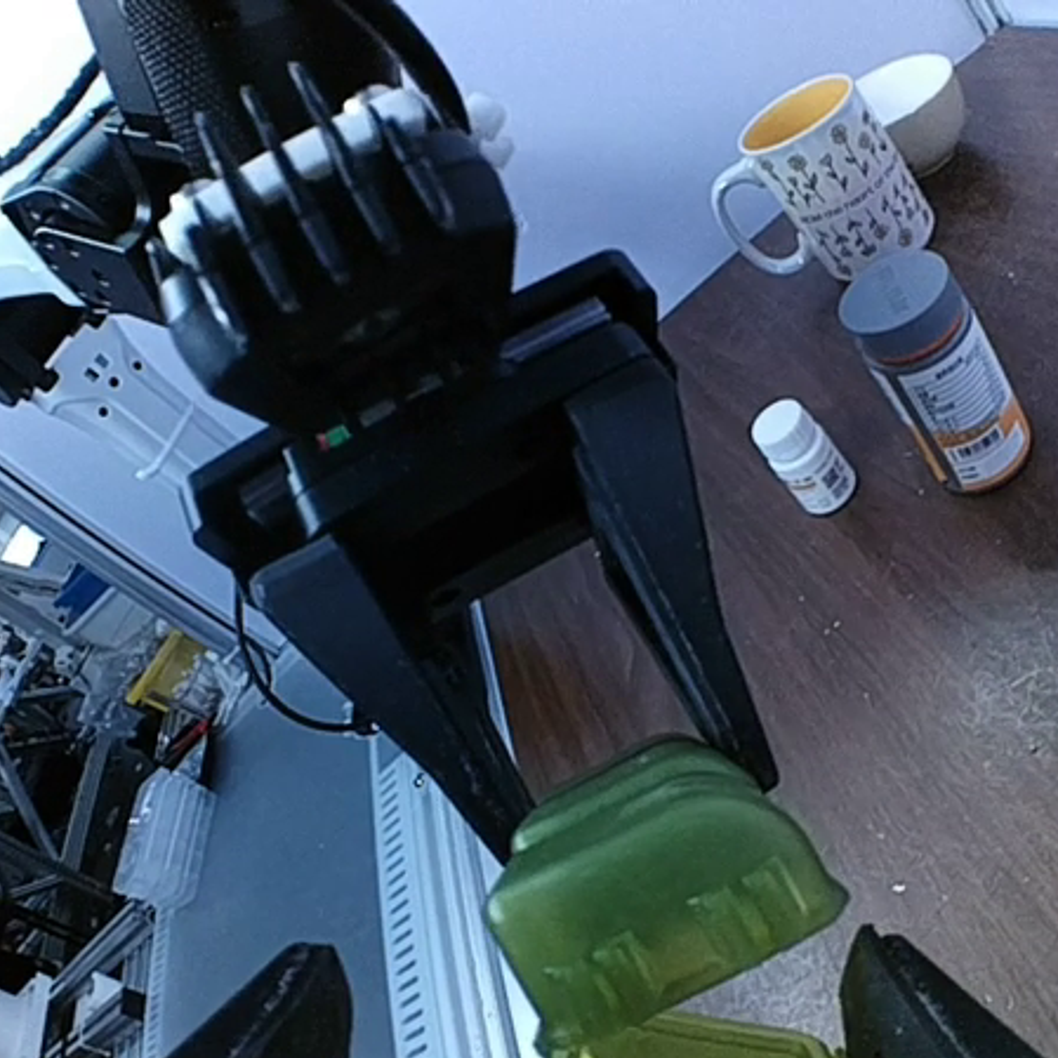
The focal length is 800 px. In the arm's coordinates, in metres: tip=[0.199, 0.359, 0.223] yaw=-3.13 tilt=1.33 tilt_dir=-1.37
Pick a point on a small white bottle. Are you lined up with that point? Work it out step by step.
Small white bottle: at (788, 434)
Where the gripper would land if lowered straight down: (595, 988)
Offset right in the picture ≈ 0.012 m
Offset up in the picture ≈ 0.291 m
Picture right, in the arm's axes = (cos(yaw), sin(yaw)) = (cos(-3.13), sin(-3.13)) = (-1.000, -0.012)
Picture up, in the arm's axes = (-sin(yaw), cos(yaw)) = (0.012, -1.000)
Move = offset right × picture right + offset up × picture up = 0.012 × (-1.000, -0.012) + 0.291 × (0.012, -1.000) = (-0.009, -0.291) m
New position = tip + move = (0.199, 0.359) + (-0.009, -0.291) = (0.190, 0.068) m
Length of the move = √((-0.009)² + (-0.291)²) = 0.291 m
Lined up (within 0.02 m)? 0.291 ≥ 0.02, so no
